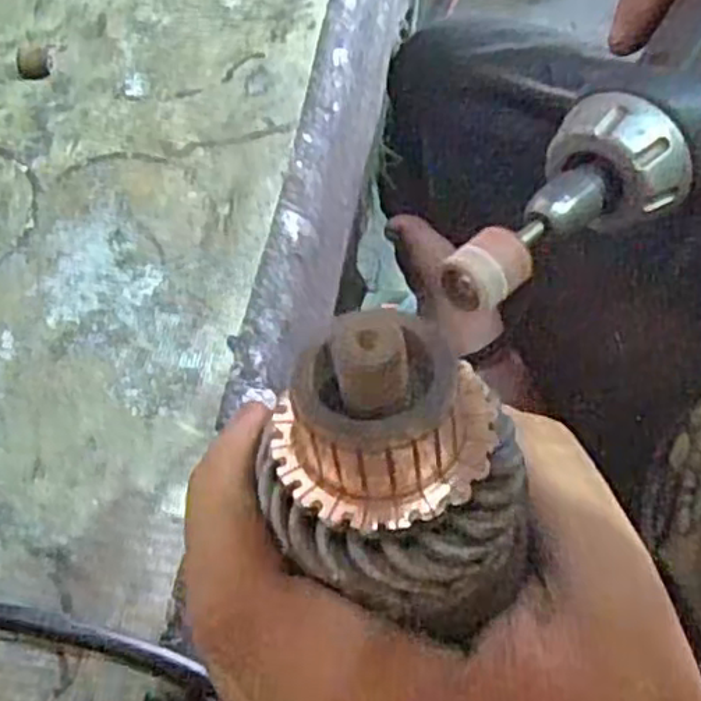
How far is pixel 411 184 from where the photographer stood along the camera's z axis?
1.557 feet

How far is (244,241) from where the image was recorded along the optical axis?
0.987 feet

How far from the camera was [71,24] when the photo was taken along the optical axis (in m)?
0.355

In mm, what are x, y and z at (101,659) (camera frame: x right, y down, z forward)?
(-67, 81, 230)

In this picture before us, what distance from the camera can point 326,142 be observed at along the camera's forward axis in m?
0.343

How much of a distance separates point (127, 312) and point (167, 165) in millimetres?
69

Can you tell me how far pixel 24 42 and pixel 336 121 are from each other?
0.142 metres

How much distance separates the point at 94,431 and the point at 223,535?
0.135 metres

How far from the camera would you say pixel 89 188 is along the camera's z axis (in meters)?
0.308

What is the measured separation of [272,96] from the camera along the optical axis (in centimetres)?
33.9

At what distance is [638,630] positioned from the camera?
0.527 ft

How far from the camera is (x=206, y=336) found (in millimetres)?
279

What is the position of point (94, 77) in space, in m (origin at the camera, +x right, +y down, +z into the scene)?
(-0.110, -0.117, 0.338)

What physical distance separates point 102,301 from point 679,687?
208 mm

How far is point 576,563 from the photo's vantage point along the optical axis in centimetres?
16.0

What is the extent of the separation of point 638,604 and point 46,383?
0.625 ft

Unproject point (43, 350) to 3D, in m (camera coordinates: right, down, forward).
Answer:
(-0.103, -0.001, 0.275)

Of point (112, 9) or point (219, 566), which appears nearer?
point (219, 566)

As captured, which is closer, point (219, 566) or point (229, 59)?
point (219, 566)

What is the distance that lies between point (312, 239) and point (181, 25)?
12.9cm
